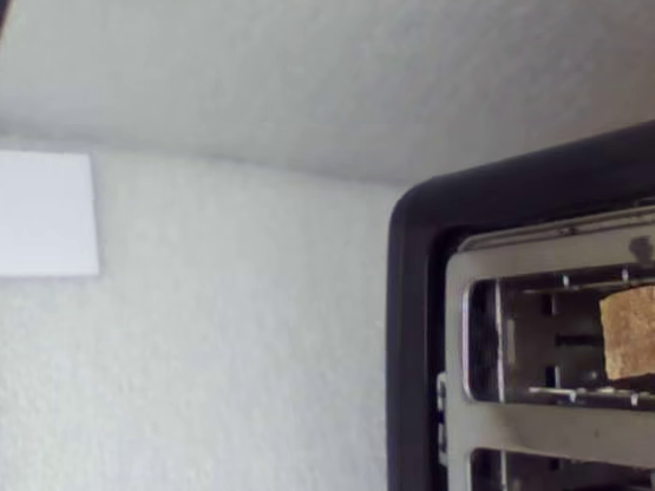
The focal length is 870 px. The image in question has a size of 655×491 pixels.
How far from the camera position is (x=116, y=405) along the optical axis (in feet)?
1.498

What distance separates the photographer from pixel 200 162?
0.565m

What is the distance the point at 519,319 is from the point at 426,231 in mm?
65

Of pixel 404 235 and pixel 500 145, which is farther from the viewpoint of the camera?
pixel 500 145

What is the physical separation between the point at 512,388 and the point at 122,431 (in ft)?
0.646

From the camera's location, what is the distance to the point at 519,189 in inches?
15.01

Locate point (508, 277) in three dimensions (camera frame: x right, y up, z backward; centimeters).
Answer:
(7.9, -1.4, -38.0)

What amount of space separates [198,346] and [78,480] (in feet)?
0.322

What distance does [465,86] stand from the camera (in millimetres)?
536

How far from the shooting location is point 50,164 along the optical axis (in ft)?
1.703

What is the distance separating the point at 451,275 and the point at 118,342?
0.185 meters

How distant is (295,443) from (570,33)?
281 mm

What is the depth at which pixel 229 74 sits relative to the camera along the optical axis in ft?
1.651

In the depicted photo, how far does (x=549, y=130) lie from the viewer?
58.6 centimetres

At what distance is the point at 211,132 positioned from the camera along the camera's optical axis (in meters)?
0.547

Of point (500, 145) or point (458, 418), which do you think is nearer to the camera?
point (458, 418)

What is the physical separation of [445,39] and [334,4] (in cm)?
7.1

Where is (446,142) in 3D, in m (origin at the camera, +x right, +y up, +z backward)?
(0.079, 0.069, -0.585)

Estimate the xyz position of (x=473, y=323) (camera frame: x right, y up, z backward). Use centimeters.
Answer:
(6.5, -3.5, -39.2)

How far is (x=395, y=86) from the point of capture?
1.735 ft
